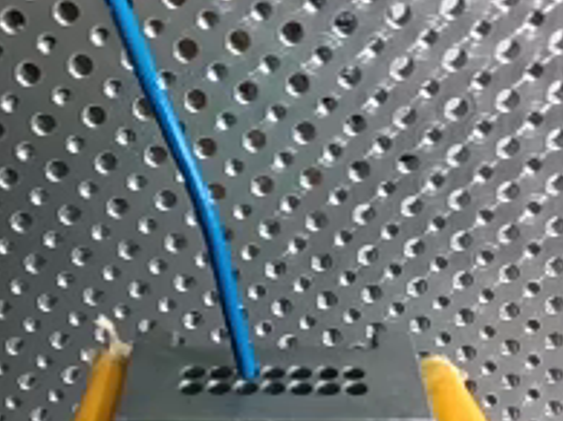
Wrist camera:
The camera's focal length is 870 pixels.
estimated depth of the spot at (495, 240): 37 cm
estimated depth of the spot at (538, 56): 34 cm
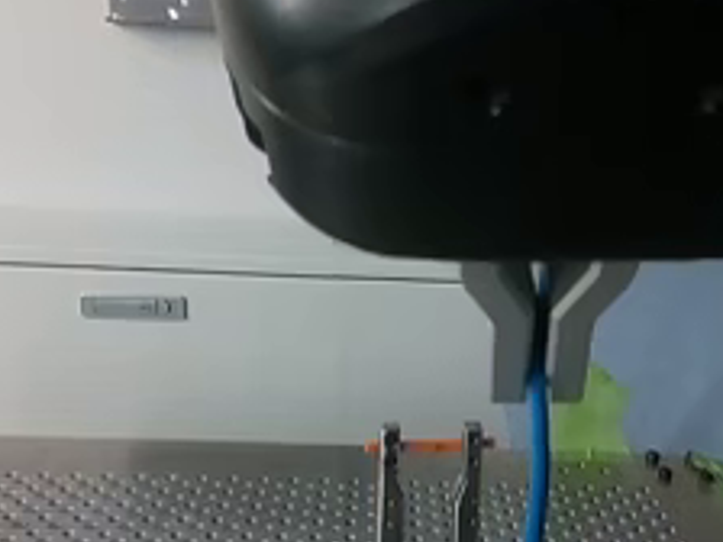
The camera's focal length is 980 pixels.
estimated depth of the spot at (104, 333): 117 cm
estimated depth of the spot at (91, 533): 57 cm
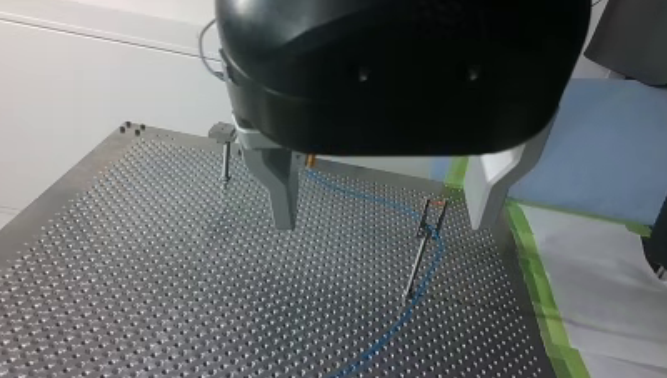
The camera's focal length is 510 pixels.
estimated depth of the spot at (112, 54): 149 cm
estimated depth of the spot at (611, 119): 134 cm
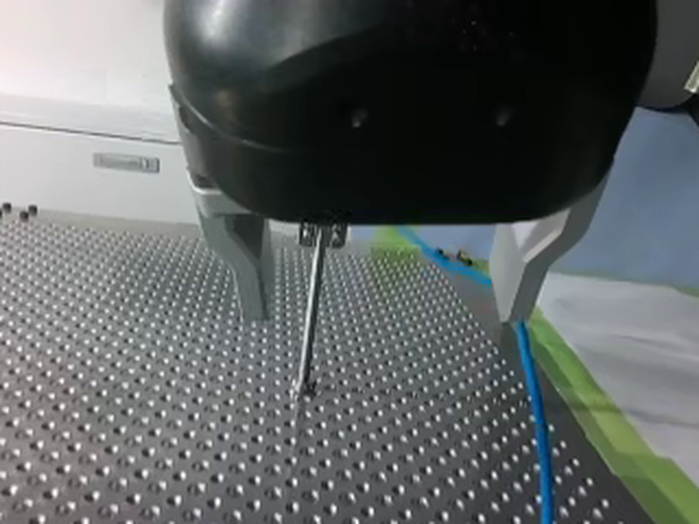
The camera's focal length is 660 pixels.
estimated depth of the post @ (311, 317): 45 cm
estimated depth of the spot at (186, 420): 40 cm
